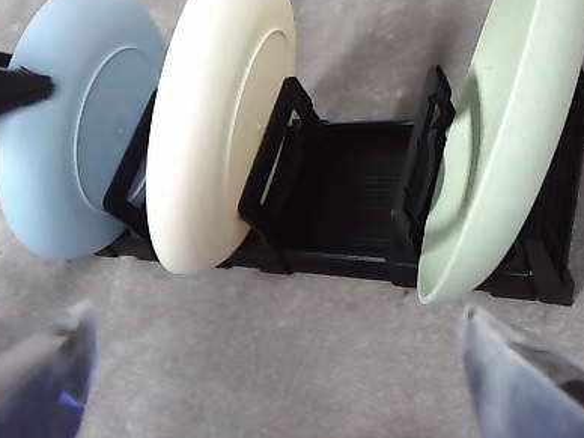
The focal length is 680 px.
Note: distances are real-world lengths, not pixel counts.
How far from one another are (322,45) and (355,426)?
0.31 metres

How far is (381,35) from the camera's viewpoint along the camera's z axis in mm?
532

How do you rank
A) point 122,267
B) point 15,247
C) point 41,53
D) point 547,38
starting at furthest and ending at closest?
point 15,247
point 122,267
point 41,53
point 547,38

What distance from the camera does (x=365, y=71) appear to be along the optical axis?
522 mm

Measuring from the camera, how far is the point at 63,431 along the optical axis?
114 mm

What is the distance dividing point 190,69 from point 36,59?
12.8cm

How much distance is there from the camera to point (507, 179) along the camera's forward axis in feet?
0.81

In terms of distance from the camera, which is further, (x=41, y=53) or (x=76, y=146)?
(x=76, y=146)

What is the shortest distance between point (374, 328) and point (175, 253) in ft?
0.43

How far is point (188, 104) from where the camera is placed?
32.4 cm

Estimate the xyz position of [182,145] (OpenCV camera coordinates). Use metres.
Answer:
(-0.053, -0.036, 0.328)

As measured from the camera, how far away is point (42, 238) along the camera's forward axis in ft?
1.42

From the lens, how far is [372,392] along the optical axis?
0.39 m

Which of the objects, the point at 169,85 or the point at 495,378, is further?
the point at 169,85

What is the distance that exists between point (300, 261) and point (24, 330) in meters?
0.26

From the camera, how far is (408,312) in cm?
40.7

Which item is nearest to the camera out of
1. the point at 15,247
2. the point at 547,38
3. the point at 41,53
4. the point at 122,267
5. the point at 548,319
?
the point at 547,38

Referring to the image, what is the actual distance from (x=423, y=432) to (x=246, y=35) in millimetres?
230

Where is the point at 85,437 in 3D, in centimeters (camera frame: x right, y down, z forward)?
(-14.3, 15.1, 47.4)

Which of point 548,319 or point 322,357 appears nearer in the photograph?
point 548,319

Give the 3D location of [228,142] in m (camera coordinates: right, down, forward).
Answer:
(-0.034, -0.041, 0.356)

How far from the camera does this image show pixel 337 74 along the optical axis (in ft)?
1.75

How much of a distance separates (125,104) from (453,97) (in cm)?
22.9
